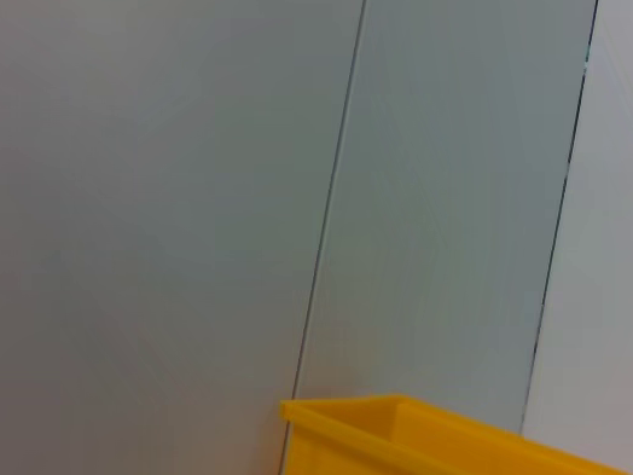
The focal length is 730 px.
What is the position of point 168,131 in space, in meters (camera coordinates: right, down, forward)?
(-0.085, -0.061, 0.419)

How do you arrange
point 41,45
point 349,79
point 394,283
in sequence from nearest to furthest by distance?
1. point 41,45
2. point 349,79
3. point 394,283

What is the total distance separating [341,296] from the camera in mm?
558

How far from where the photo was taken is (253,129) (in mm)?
468

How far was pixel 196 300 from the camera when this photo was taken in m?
0.45

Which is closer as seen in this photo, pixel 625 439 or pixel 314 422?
pixel 314 422

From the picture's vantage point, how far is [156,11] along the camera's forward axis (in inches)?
15.87

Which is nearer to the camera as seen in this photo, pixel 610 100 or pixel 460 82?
pixel 460 82

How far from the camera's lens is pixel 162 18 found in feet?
1.33

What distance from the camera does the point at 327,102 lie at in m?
0.52

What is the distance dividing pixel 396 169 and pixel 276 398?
206 mm

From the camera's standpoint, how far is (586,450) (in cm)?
79.4

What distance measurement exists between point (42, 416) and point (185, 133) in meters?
0.17

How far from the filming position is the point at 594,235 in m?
0.81

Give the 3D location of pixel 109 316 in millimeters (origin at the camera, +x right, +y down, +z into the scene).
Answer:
(-115, 44, 404)

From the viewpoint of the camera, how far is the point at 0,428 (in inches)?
14.37

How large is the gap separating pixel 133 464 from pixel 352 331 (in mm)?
206

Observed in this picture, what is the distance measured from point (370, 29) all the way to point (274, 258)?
187 mm

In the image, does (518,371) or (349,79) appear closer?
(349,79)

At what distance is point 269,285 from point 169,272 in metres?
0.09

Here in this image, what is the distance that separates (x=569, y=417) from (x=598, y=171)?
0.27m

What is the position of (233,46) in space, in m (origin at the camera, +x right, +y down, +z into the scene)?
(-0.050, -0.117, 0.448)

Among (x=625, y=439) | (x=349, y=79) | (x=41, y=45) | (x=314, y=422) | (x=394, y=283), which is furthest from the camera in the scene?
(x=625, y=439)
